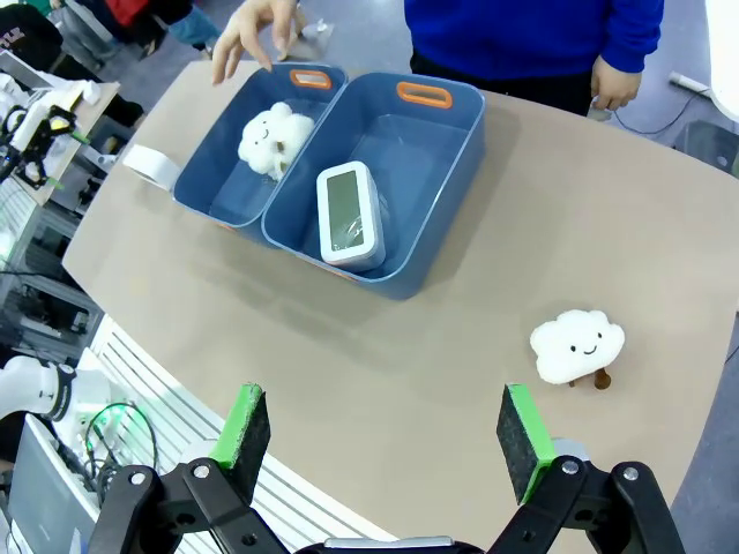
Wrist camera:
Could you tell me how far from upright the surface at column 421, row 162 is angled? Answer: ~90 deg
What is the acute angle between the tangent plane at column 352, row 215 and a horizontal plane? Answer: ~1 deg
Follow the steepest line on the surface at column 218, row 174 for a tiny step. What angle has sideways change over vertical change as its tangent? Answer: ~5 deg
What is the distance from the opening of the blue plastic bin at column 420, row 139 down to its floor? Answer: ~8.6 cm
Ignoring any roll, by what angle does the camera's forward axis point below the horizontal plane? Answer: ~62 deg
